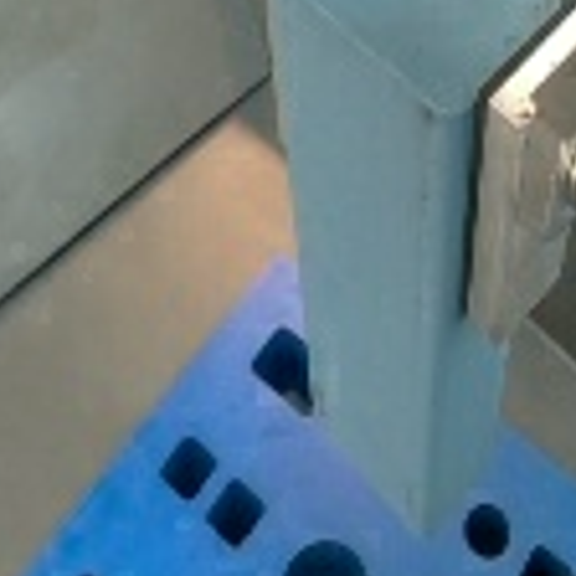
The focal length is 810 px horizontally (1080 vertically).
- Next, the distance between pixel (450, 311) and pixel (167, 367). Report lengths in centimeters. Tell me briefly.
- Just about 38.1 cm.
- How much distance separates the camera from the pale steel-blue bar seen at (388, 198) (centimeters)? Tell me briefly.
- Estimated at 12.4 cm.
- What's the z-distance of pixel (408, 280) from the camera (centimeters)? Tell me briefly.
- It's 13.0 cm away.
